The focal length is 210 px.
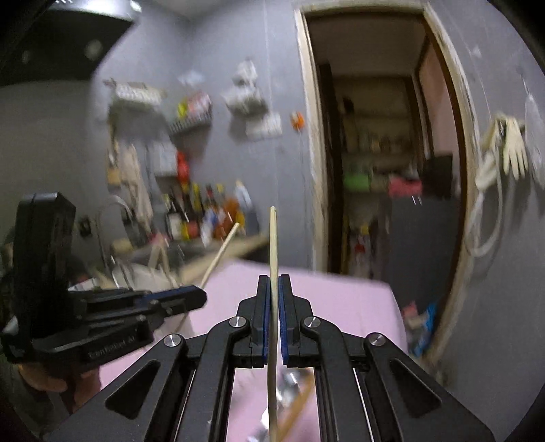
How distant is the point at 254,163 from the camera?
0.925 m

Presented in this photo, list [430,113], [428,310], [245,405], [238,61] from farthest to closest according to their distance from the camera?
[430,113], [428,310], [238,61], [245,405]

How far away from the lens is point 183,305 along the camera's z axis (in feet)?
0.472

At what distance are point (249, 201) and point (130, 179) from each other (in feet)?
1.864

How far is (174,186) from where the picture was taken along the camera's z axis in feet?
3.478

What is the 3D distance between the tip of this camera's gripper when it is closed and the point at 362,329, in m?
0.284

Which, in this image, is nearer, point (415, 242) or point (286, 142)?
point (286, 142)

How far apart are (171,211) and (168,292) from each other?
35.62 inches

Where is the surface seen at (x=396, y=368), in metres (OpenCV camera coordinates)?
(0.044, 0.049, 0.050)

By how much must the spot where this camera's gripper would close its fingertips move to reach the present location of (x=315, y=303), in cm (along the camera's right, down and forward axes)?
(9.3, 12.5, 28.2)

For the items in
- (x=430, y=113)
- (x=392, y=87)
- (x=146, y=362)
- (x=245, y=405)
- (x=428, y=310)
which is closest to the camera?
(x=146, y=362)

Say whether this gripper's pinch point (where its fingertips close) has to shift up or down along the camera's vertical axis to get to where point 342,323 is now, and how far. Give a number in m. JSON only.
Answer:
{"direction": "down", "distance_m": 0.140}

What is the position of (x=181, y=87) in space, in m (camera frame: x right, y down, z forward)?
(-0.545, -0.856, 0.994)

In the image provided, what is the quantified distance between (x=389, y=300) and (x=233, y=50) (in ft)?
4.215

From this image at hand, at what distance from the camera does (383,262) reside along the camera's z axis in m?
1.229

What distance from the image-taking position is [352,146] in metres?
1.845

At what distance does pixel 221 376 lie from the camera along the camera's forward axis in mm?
51

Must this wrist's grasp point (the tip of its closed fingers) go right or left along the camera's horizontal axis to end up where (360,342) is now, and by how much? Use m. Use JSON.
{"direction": "right", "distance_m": 0.035}

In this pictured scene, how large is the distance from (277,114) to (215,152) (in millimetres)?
375

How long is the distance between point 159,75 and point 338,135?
4.935ft

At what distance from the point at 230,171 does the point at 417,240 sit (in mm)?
1093

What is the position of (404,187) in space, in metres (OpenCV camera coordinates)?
(1.133, -0.331, 1.488)

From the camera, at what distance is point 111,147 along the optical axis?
68.9 centimetres

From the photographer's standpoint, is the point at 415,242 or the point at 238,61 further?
the point at 415,242

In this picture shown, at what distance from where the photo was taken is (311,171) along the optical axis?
83.4cm

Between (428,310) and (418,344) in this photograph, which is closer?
(418,344)

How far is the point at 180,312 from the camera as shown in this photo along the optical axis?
13.8 centimetres
